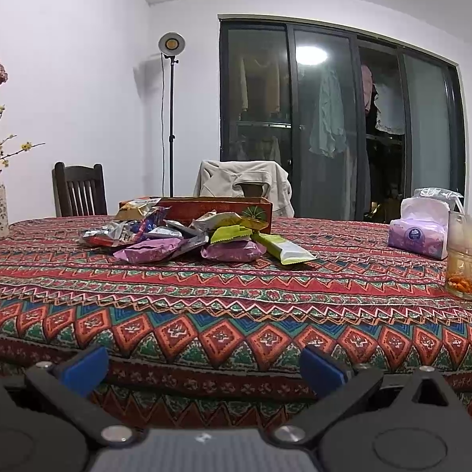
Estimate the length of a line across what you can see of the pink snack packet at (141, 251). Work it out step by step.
True size ≈ 9.1 cm
Opposite edges: (113, 255), (177, 247)
Size in pixels = sqrt((177 - 113)^2 + (255 - 247)^2) = 64 px
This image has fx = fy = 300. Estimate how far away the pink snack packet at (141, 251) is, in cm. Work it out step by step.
Depth = focal length * true size / size in pixels = 300 * 9.1 / 64 = 42.7 cm
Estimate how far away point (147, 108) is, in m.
1.97
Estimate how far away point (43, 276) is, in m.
0.34
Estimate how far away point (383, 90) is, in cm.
220.0
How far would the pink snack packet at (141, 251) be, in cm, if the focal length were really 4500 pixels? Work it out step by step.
Depth = focal length * true size / size in pixels = 4500 * 9.1 / 64 = 639.8 cm
